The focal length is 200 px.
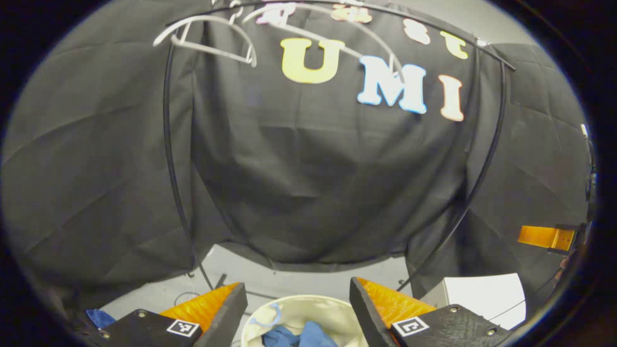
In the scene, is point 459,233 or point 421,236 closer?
point 459,233

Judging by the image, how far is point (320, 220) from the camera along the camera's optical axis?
1.135 m

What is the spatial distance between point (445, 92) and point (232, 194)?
1401 mm

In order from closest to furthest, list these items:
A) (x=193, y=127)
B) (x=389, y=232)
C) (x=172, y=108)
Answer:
(x=172, y=108) → (x=193, y=127) → (x=389, y=232)

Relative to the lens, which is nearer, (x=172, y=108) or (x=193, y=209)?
(x=172, y=108)

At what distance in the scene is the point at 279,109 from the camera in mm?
958

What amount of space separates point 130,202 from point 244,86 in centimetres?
89.2

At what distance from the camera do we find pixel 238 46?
2.761ft

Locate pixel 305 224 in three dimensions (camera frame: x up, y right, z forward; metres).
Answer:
(-0.344, -0.012, 1.145)

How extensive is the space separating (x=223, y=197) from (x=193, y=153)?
0.356 meters

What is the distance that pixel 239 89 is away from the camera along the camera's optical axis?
0.920 m

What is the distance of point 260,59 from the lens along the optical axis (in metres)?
0.881

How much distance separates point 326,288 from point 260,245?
1.787ft

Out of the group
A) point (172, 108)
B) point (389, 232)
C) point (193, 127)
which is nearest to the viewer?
point (172, 108)

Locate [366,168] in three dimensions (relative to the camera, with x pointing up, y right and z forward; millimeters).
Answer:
(32, 308, 1024)

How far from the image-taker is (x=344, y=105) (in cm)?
94.4

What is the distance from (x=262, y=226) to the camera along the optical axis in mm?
1167

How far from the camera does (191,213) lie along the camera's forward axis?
1.070 m

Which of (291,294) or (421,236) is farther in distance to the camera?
(421,236)

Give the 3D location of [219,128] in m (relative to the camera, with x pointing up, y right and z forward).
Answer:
(0.283, -0.471, 0.982)

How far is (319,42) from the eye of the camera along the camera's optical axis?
0.840 metres

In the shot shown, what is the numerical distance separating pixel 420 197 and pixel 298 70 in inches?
43.00

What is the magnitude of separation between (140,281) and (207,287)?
1.464ft
